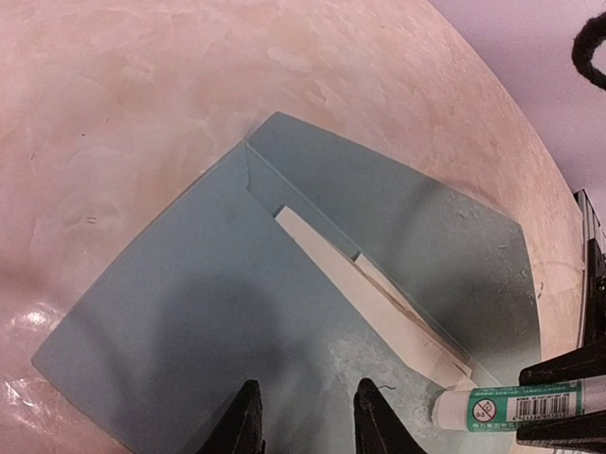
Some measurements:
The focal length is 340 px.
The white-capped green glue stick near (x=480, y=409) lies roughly 7 cm from the fingertips.
